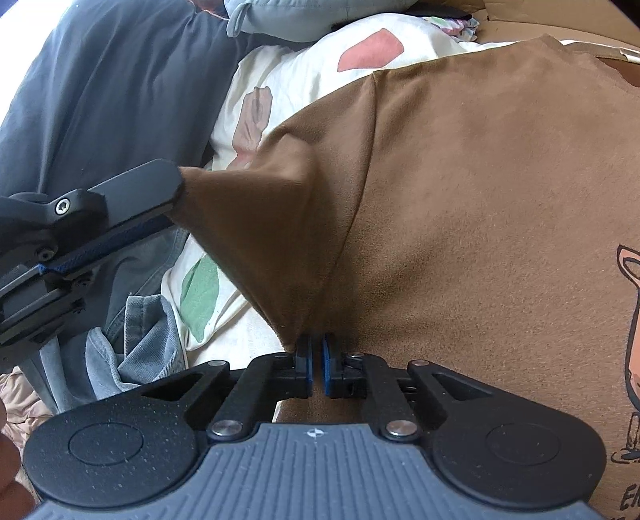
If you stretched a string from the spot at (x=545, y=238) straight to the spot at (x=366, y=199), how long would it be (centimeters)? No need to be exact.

11 cm

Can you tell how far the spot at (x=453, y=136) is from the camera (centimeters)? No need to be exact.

16 cm

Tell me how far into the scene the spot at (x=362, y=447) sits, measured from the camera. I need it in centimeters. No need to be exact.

5 cm

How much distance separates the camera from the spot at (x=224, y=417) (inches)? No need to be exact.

2 in

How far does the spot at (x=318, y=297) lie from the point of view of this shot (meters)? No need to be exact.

0.16 m

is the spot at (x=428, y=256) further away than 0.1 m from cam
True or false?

true

